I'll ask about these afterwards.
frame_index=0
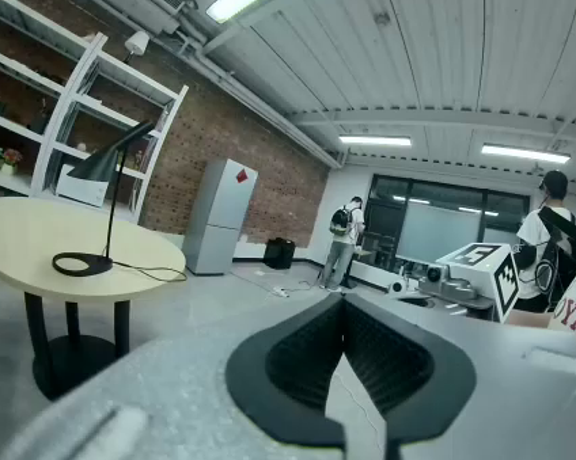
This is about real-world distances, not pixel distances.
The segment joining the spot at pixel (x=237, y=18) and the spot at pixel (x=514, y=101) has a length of 2.87 meters.
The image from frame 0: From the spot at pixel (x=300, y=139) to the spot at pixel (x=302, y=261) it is 2.68 meters.
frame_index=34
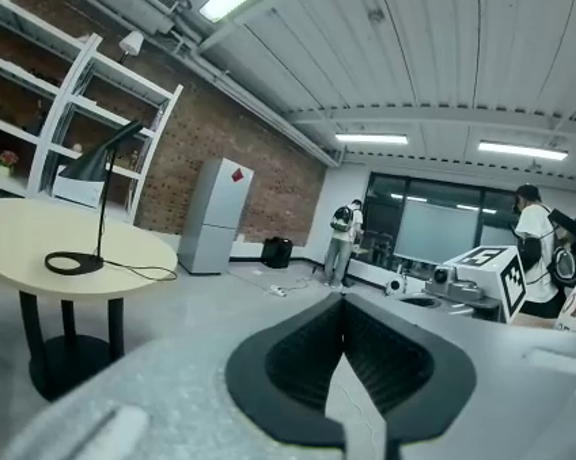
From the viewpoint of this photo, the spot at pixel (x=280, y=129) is 3.30 meters away.
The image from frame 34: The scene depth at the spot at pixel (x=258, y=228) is 3.76 meters.
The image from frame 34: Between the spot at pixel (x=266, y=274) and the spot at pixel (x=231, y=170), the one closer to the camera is the spot at pixel (x=231, y=170).
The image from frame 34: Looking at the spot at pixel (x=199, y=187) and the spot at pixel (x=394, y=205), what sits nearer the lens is the spot at pixel (x=199, y=187).
